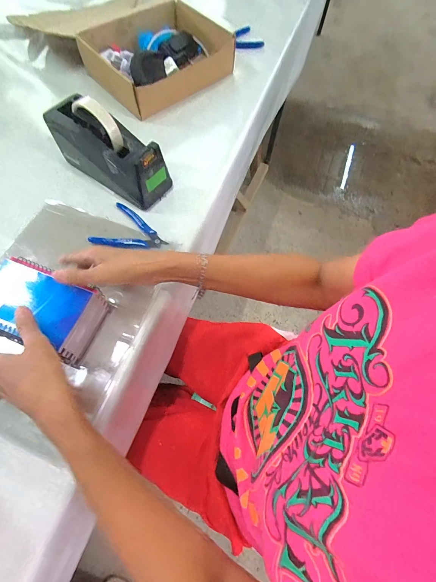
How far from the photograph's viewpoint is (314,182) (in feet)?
5.546

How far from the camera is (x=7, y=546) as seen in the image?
28.7 cm

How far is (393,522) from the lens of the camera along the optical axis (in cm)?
14.8

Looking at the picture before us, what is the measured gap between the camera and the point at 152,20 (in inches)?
25.83

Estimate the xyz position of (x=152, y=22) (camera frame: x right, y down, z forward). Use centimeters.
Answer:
(-15.6, -64.1, 66.2)

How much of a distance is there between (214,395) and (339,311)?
388mm

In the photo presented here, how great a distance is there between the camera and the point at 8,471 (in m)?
0.310

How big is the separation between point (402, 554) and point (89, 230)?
49.1 centimetres

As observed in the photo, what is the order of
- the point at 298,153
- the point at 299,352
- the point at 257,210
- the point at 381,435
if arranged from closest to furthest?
the point at 381,435
the point at 299,352
the point at 257,210
the point at 298,153

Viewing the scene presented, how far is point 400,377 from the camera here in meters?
0.188

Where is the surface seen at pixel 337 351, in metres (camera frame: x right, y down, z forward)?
(0.106, 0.053, 0.246)

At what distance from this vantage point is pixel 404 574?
13.4 cm

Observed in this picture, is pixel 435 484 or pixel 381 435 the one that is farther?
pixel 381 435

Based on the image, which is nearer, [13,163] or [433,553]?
[433,553]

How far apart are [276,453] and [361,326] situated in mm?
132

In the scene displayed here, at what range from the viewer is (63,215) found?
0.454 meters

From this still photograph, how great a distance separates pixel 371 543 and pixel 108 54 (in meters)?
0.769

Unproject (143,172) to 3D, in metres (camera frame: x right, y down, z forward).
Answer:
(-0.114, -0.180, 0.422)

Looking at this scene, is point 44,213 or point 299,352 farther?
point 44,213

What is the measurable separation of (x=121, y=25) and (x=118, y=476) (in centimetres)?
82.1

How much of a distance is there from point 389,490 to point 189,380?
0.472 m

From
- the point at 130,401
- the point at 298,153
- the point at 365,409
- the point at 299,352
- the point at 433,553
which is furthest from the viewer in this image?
the point at 298,153

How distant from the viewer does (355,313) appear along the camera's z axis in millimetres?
246
